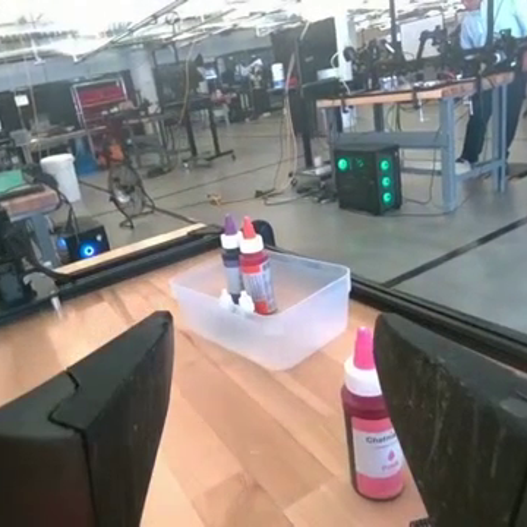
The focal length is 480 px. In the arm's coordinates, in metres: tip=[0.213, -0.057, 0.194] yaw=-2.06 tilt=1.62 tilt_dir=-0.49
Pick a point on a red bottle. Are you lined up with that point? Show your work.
Red bottle: at (375, 453)
Going straight down, the gripper lands: below the image
Offset right in the image ≈ 0.051 m
Offset up in the image ≈ 0.148 m
Image right, in the arm's axes = (cos(yaw), sin(yaw)) = (cos(-2.06), sin(-2.06)) = (-0.470, -0.883)
Image up, in the arm's axes = (-sin(yaw), cos(yaw)) = (0.883, -0.470)
Move = offset right × image right + offset up × image up = 0.051 × (-0.470, -0.883) + 0.148 × (0.883, -0.470) = (0.107, -0.115) m
Goal = tip + move = (0.213, -0.057) + (0.107, -0.115) = (0.320, -0.172) m
Length of the move = √(0.107² + (-0.115)²) = 0.157 m
Lined up (within 0.02 m)? 0.157 ≥ 0.02, so no
